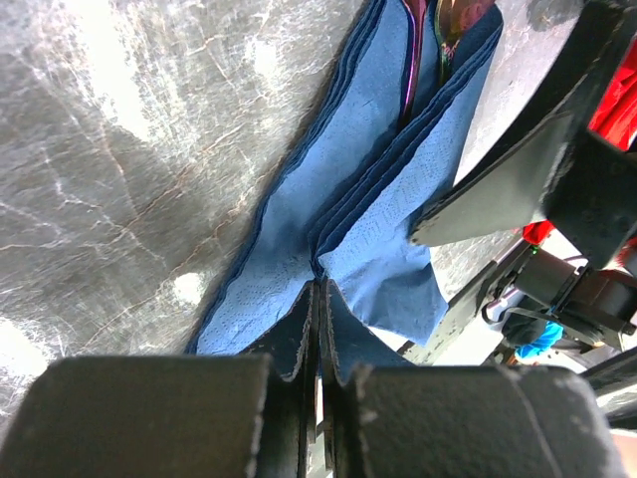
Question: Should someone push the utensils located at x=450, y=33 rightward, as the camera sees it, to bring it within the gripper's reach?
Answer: No

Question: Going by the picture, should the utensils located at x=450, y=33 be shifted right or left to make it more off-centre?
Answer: Right

